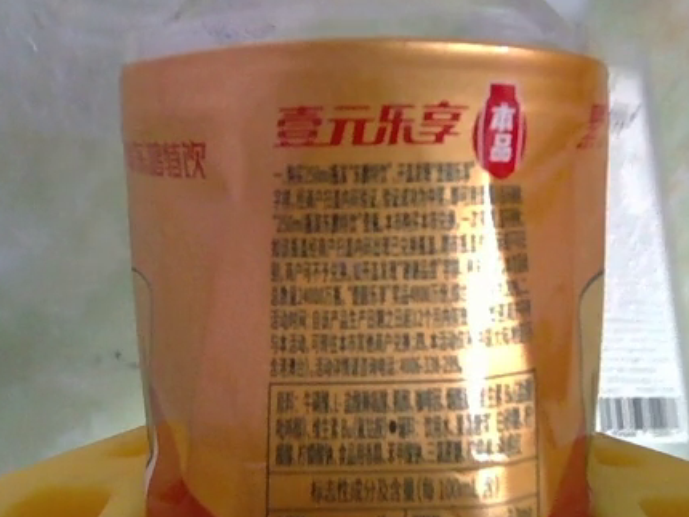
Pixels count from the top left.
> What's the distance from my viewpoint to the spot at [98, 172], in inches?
Around 9.5 in
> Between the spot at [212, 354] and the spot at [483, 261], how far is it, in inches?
Around 1.1 in
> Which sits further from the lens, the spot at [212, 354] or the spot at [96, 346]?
The spot at [96, 346]
